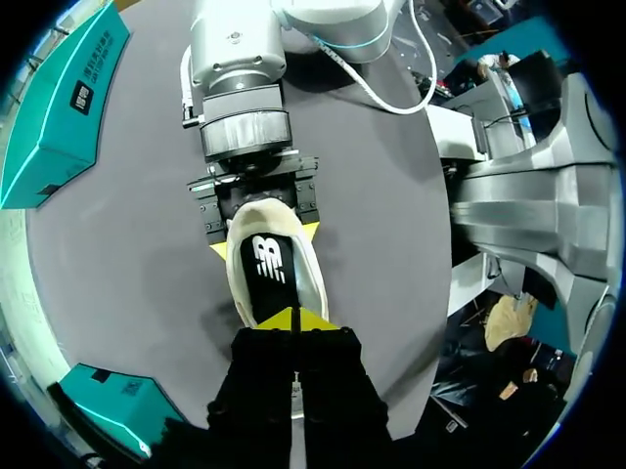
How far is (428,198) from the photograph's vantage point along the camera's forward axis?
314 millimetres

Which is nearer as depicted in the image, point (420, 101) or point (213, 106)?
point (213, 106)

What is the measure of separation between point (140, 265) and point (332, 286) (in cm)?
28.7

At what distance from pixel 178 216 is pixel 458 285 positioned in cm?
89.7

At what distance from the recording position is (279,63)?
141 mm

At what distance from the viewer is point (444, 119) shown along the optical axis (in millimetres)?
569

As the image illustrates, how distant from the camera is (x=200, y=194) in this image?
18.5 centimetres

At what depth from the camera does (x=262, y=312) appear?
227 mm

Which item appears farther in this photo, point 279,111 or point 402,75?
point 402,75

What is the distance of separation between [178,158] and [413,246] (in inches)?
15.14

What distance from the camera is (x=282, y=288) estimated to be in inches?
9.18

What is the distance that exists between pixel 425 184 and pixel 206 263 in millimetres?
369

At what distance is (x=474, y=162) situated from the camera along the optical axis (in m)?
0.636

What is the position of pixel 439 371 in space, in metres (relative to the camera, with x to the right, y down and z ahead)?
(1.347, 1.389, 1.398)

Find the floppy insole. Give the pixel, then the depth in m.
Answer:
(269, 277), 0.230 m

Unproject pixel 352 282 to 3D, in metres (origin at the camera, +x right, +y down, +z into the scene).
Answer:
(0.070, 0.073, 0.295)

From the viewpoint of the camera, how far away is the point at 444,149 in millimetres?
575

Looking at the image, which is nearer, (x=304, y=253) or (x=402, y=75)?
(x=304, y=253)
